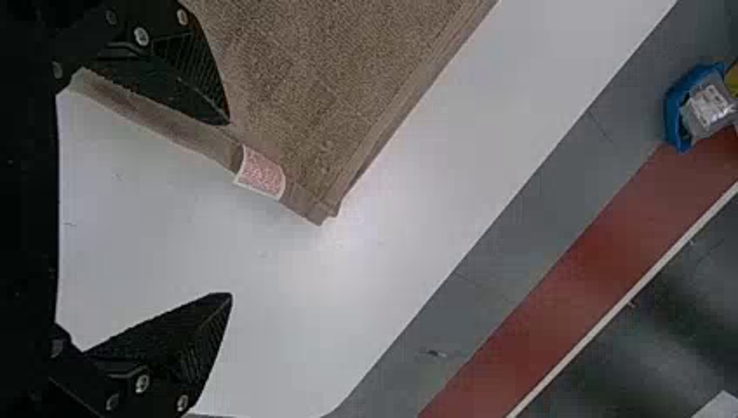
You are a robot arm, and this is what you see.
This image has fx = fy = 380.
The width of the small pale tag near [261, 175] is 1.9cm.
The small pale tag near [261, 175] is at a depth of 20.2cm.
